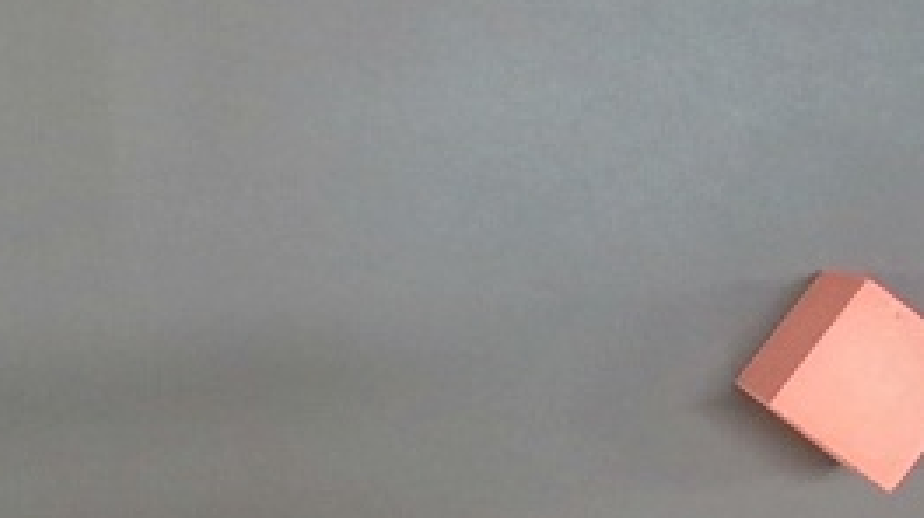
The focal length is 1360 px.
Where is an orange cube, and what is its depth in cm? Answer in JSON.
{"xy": [855, 365], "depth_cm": 52.5}
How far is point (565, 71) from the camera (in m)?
0.575
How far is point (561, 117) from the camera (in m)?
0.576
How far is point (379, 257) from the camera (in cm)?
58.4
